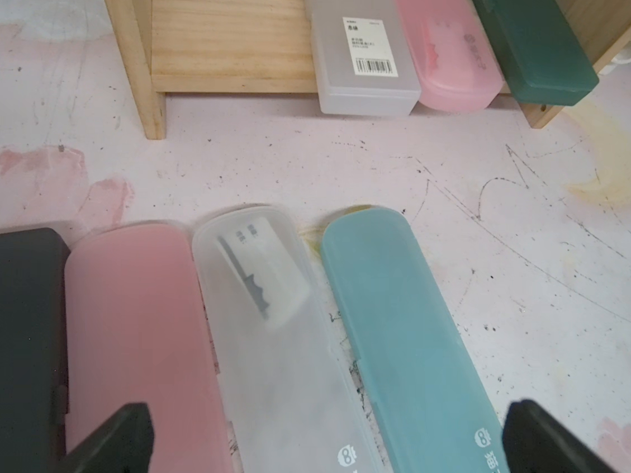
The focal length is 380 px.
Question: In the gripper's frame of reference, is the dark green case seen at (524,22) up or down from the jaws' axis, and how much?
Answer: 8 cm up

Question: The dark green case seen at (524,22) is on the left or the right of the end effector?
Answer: Right

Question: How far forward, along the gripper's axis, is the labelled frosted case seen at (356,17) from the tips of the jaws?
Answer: 25 cm

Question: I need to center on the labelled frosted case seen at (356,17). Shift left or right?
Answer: Right

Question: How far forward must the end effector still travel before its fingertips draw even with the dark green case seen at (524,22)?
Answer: 31 cm

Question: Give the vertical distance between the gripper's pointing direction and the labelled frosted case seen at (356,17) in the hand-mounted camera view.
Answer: 8 cm up

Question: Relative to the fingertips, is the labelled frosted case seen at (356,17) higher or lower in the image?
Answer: Higher

